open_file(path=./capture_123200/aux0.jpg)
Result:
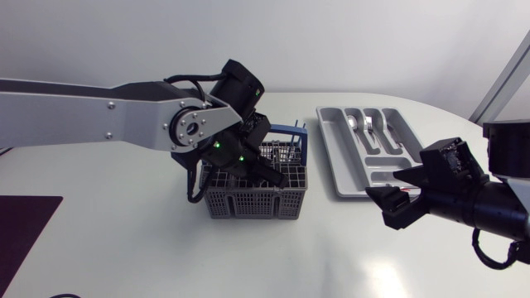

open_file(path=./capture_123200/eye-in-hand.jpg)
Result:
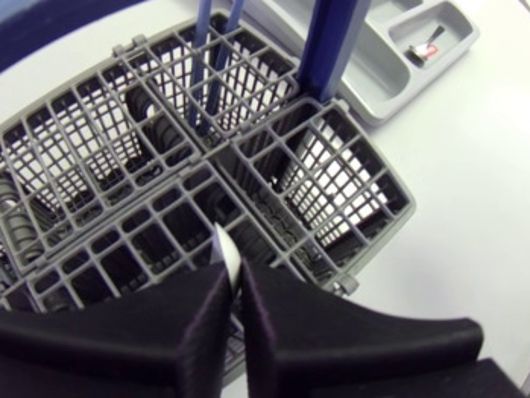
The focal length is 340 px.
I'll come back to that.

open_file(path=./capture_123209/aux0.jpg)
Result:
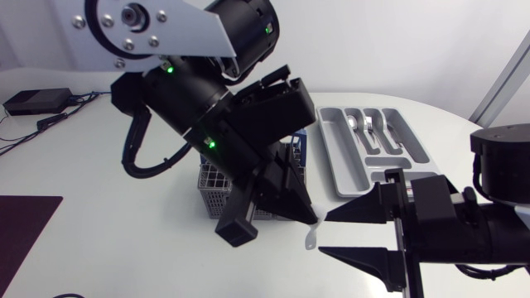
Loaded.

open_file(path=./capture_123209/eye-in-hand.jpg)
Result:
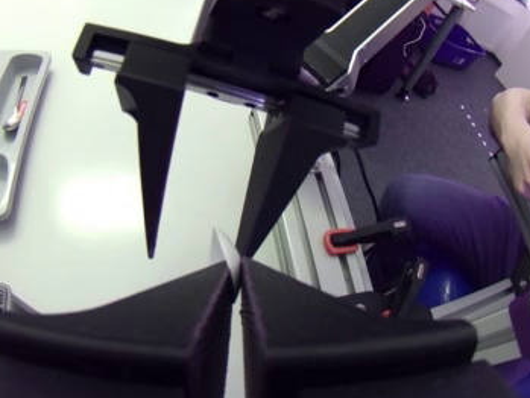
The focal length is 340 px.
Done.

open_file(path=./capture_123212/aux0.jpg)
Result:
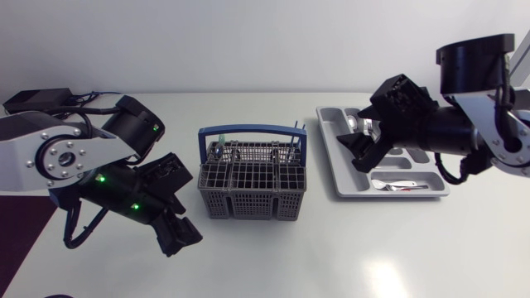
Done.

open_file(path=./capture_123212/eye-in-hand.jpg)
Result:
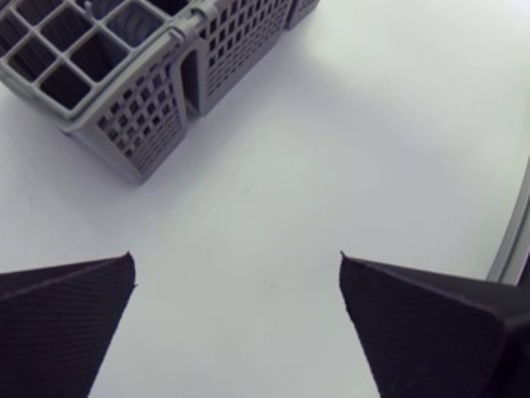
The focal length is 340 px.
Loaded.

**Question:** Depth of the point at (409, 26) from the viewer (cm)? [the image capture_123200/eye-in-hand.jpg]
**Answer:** 34.7 cm

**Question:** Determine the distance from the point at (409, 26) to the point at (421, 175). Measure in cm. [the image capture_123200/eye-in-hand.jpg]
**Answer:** 19.0 cm

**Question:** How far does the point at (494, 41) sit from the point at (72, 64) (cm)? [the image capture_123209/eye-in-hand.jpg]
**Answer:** 391.0 cm

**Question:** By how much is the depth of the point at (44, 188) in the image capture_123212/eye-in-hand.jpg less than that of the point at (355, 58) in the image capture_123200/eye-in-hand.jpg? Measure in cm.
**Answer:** 12.9 cm

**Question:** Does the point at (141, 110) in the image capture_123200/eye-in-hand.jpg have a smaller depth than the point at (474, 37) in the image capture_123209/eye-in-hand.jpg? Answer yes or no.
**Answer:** yes

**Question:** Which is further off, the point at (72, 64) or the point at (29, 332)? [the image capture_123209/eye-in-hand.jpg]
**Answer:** the point at (72, 64)

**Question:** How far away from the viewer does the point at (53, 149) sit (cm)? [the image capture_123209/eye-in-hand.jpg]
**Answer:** 38.1 cm

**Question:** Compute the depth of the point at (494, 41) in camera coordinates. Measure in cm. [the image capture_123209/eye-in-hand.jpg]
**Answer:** 280.1 cm

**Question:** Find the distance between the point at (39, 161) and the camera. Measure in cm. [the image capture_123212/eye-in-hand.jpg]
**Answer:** 20.3 cm

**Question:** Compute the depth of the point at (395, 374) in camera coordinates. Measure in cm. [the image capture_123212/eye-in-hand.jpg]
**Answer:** 7.2 cm

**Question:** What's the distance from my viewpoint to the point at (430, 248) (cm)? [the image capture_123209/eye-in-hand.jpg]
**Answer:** 80.3 cm

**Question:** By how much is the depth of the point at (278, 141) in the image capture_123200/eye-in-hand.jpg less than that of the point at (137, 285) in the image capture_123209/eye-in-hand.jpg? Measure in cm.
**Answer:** 19.3 cm

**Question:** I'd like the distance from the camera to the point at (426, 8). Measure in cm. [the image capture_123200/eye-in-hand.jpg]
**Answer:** 34.3 cm

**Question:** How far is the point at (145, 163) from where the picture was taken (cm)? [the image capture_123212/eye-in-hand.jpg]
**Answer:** 18.5 cm

